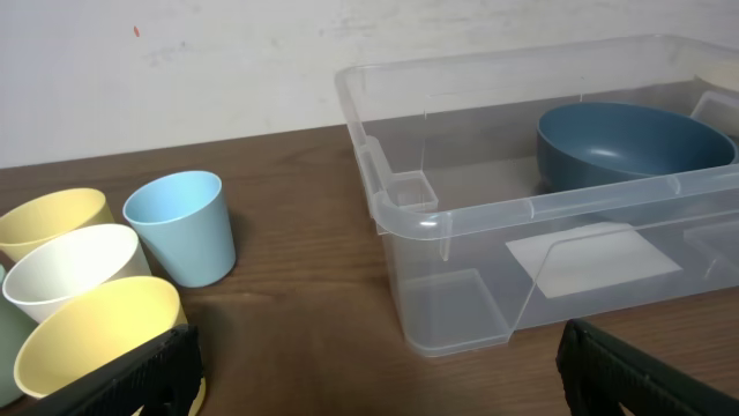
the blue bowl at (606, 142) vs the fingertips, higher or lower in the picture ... higher
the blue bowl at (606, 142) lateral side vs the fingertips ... right
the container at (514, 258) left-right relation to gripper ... right
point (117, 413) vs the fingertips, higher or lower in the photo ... lower
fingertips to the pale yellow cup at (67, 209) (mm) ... 348
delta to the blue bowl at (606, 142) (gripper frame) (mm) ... right: 268; down: 47; forward: 344
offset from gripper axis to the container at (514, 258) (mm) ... right: 80; down: 45
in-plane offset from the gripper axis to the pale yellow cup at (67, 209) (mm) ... left: 263; down: 70
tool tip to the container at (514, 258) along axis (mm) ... 105
